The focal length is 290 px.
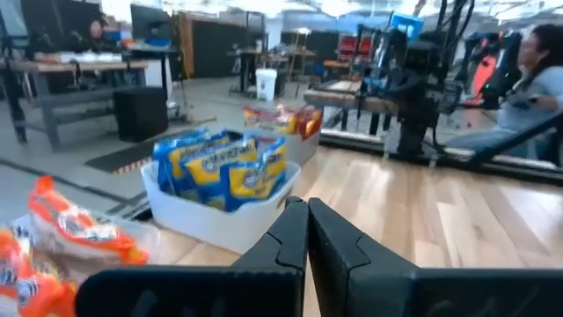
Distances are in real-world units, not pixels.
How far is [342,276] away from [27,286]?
0.676ft

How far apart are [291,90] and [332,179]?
5593 mm

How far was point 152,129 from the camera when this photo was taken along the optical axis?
11.275 ft

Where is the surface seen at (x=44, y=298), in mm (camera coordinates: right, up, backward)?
(-143, -82, -168)

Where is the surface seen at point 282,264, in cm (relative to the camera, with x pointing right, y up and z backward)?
(0.0, -2.1, -5.9)

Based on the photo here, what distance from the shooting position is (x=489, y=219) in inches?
18.42

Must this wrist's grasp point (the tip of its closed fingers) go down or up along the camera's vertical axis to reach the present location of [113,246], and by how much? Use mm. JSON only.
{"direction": "down", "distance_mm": 48}

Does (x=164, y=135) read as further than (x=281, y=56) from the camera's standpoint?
No

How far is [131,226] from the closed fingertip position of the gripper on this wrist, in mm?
214

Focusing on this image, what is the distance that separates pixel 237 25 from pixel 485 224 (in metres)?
6.264

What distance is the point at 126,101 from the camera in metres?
3.132

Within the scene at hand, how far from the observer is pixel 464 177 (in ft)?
2.061

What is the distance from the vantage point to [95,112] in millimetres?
3497

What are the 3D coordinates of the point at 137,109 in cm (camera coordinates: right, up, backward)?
(-162.2, 57.3, -315.6)

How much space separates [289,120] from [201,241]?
30.9 centimetres

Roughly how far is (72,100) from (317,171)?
3447 mm

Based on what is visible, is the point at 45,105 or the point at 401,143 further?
the point at 45,105

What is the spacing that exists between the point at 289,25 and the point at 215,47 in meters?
1.594

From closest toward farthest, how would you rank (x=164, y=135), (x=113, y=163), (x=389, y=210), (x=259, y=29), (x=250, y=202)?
1. (x=250, y=202)
2. (x=389, y=210)
3. (x=113, y=163)
4. (x=164, y=135)
5. (x=259, y=29)

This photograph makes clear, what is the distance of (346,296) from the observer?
0.204 ft

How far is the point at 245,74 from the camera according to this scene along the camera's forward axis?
240.40 inches

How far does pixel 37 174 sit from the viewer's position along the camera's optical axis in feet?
7.966

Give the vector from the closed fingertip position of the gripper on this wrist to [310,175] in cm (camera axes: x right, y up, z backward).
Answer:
(4.7, -1.1, -48.7)

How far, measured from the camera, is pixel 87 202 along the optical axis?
2.039 meters

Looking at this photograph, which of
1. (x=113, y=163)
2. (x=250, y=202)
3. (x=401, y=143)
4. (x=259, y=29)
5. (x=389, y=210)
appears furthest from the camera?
(x=259, y=29)

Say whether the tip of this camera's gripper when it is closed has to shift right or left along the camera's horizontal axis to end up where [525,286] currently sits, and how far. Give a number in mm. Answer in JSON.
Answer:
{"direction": "right", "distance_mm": 21}
